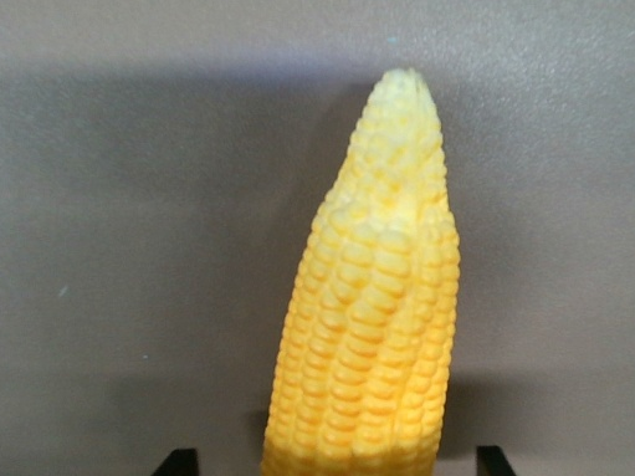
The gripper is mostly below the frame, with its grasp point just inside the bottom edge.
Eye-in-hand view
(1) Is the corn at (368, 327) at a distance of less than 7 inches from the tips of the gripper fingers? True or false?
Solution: true
